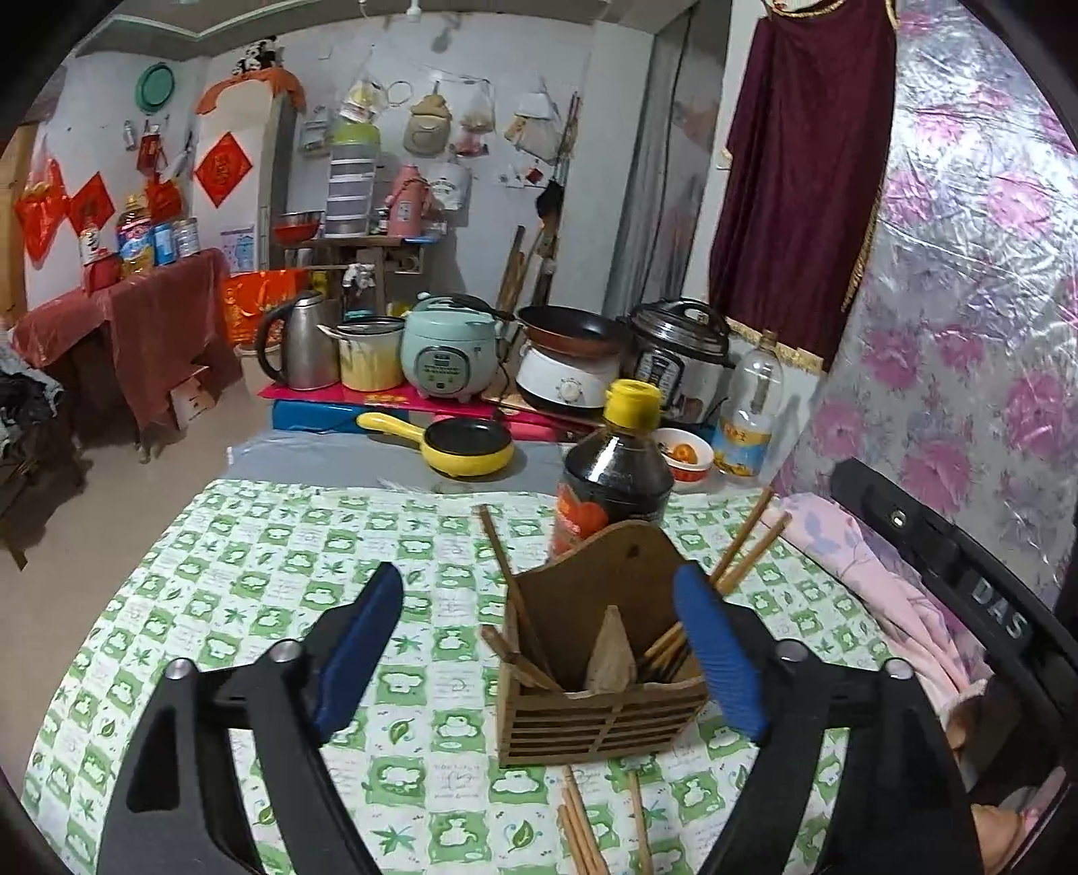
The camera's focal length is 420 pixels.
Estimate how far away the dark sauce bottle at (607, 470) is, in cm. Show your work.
Real size ≈ 7.0 cm
Edge pixels: (564, 465), (673, 479)
Size in the image = sqrt((673 - 564)^2 + (479 - 465)^2) = 110 px
Depth = focal length * real size / size in the image = 420 * 7.0 / 110 = 26.7 cm
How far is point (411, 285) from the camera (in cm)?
195.2
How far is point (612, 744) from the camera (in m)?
0.249
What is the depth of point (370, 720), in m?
0.266
